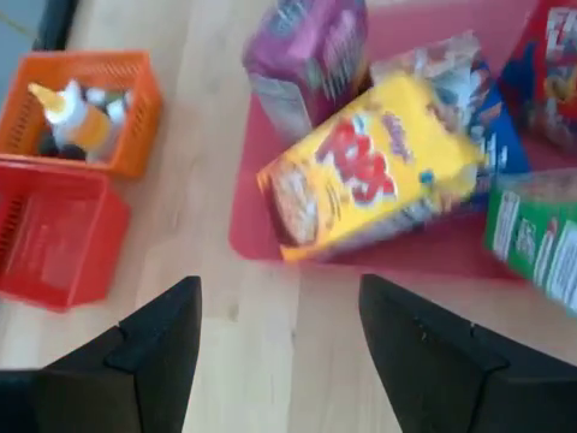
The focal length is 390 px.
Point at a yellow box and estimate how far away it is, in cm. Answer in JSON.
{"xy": [379, 172], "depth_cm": 22.5}
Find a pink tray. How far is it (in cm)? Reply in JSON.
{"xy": [440, 250], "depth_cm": 27.2}
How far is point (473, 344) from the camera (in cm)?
6.5
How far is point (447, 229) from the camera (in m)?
0.274
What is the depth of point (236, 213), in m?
0.266
